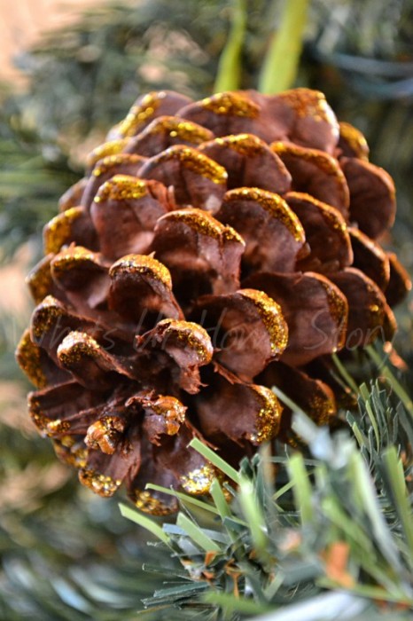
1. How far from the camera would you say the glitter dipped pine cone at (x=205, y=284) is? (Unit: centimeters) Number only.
16.2
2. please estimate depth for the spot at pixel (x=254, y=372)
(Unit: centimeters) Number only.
15.6
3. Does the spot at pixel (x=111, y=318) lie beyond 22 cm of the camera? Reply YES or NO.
NO
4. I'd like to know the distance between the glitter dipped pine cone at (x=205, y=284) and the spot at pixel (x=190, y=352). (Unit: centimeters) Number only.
1.6
